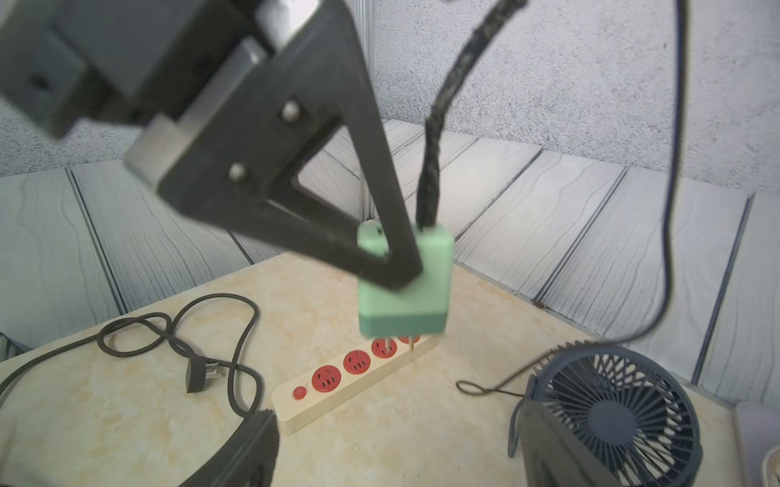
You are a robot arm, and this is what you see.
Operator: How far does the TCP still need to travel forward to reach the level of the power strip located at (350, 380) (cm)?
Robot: About 18.7 cm
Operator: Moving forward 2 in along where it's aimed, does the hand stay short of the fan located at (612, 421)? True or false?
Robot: True
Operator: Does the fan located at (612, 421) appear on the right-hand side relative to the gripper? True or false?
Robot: True
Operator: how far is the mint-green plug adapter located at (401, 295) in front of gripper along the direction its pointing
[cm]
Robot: About 3.2 cm
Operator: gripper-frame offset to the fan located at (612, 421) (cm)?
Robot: Right by 20.7 cm, down by 14.7 cm, forward by 10.1 cm
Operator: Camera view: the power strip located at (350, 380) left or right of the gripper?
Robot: Left
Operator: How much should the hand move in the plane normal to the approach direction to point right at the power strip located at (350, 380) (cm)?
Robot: Left by 4.8 cm, down by 19.8 cm
